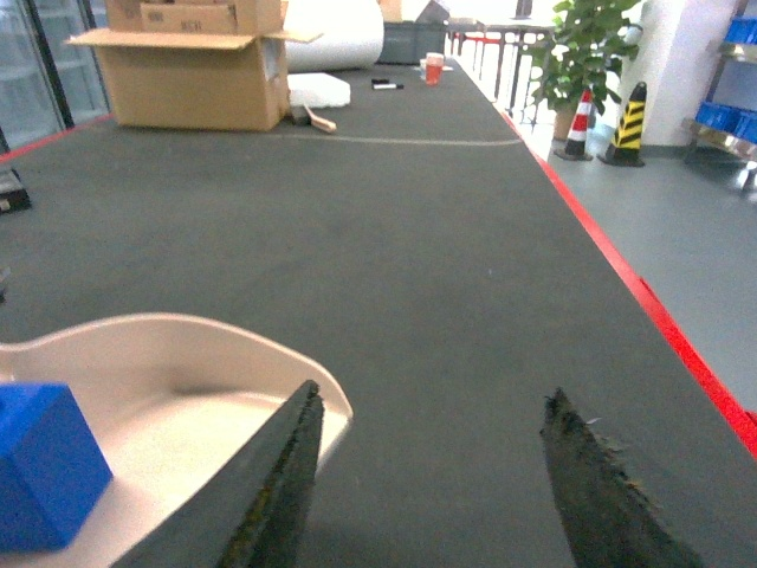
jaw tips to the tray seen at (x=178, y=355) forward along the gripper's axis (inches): 6.2
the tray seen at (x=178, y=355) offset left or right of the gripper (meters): 0.142 left
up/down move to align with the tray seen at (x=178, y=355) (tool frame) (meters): 0.111 down
